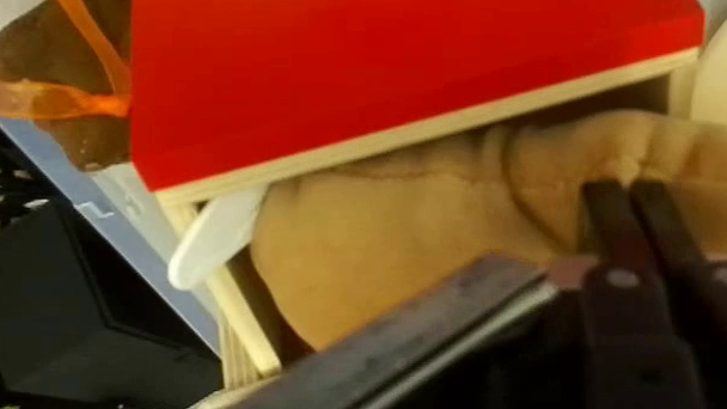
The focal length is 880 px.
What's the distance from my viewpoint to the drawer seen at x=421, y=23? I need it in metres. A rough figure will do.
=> 0.18
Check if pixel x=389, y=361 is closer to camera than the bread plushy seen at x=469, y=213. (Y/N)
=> Y
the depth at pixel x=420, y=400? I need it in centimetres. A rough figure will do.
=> 10
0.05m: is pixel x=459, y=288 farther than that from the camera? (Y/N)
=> Y
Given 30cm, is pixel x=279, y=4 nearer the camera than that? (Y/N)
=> Y
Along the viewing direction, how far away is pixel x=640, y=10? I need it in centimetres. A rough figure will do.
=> 17
